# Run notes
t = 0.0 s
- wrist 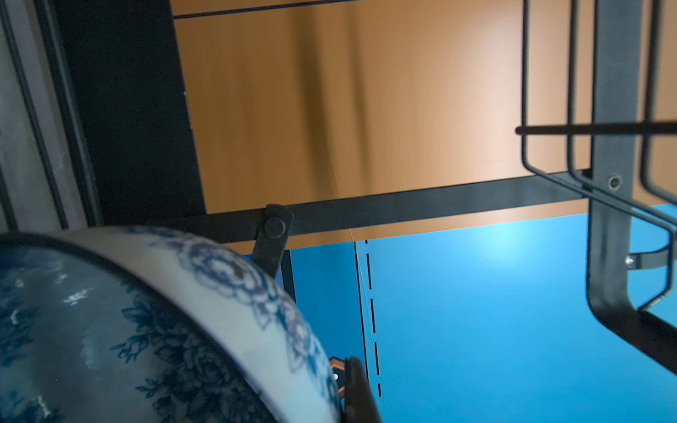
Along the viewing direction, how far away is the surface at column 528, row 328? ~336 mm.
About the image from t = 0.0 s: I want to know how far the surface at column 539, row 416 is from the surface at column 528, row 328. ~102 mm.
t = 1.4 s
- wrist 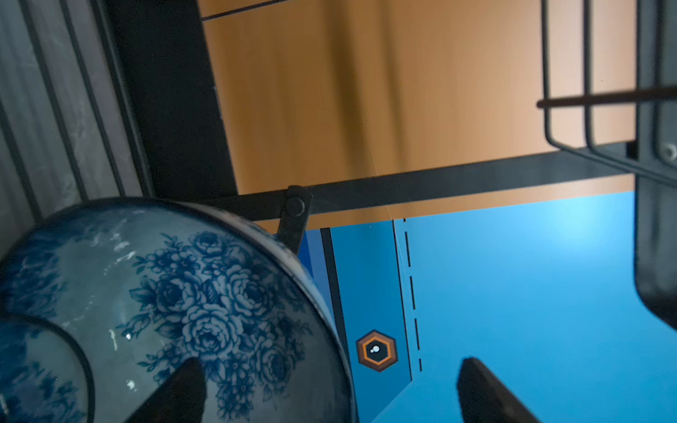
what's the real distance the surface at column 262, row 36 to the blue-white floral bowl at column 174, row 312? ~118 mm.
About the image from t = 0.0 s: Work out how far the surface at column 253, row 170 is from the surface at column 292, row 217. ~184 mm.
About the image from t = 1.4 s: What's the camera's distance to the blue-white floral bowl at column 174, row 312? ~135 mm.
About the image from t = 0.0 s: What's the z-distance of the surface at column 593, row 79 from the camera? ~118 mm.
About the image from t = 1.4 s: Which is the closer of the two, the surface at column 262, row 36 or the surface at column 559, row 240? The surface at column 262, row 36.
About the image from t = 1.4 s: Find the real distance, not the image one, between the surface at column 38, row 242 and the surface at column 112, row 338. ~52 mm.
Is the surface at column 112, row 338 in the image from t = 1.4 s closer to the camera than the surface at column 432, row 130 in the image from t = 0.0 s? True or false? True.
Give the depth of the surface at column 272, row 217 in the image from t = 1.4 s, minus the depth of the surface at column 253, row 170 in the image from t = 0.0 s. -147 mm.
